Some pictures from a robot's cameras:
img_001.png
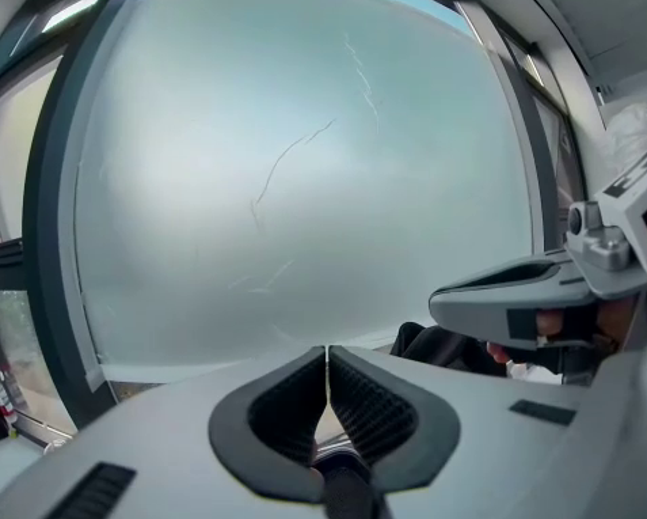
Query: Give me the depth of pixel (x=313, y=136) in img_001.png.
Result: 16.9 in
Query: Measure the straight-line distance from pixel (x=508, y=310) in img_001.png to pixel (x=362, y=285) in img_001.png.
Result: 15.9 in
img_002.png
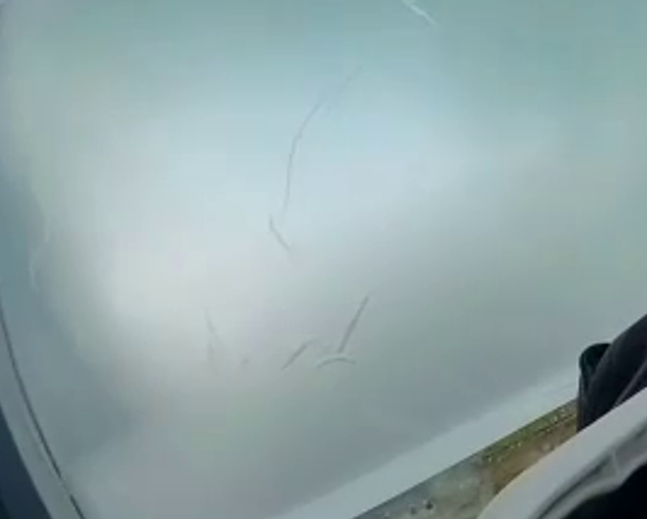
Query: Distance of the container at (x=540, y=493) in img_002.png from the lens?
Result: 2.9 in
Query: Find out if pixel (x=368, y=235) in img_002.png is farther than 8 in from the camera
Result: yep
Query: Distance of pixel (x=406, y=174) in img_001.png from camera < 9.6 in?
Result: nope
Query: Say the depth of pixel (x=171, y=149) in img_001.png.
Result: 13.9 in
